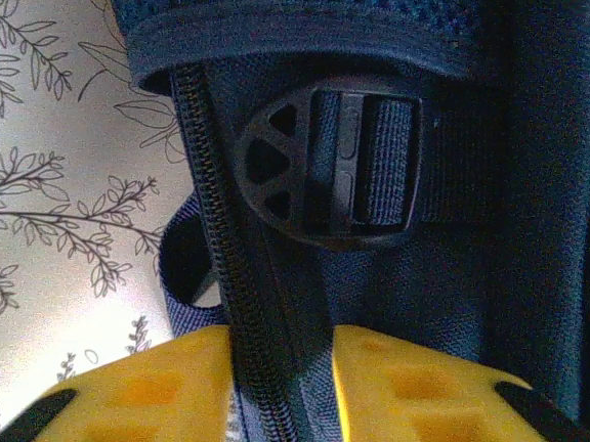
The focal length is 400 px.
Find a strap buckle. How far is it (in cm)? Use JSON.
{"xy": [272, 149], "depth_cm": 7.4}
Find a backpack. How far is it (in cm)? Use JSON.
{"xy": [389, 109], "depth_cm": 7.5}
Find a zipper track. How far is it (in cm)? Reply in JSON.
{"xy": [250, 339], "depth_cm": 8.1}
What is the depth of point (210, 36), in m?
0.067
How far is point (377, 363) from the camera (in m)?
0.071
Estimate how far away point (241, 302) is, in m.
0.080
